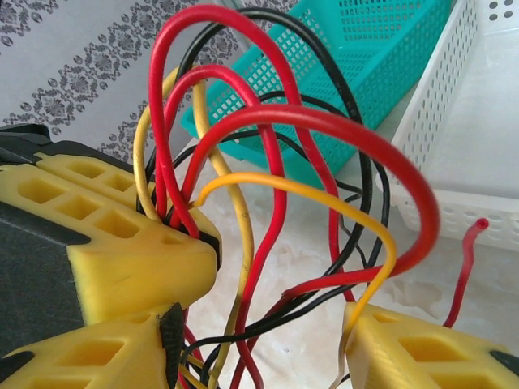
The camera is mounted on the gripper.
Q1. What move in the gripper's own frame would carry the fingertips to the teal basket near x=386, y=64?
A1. It needs 14.1 cm right, 5.3 cm up and 31.0 cm forward.

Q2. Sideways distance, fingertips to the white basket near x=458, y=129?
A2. Should be 21.9 cm right.

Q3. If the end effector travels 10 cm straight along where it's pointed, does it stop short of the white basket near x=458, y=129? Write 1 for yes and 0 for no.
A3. 1

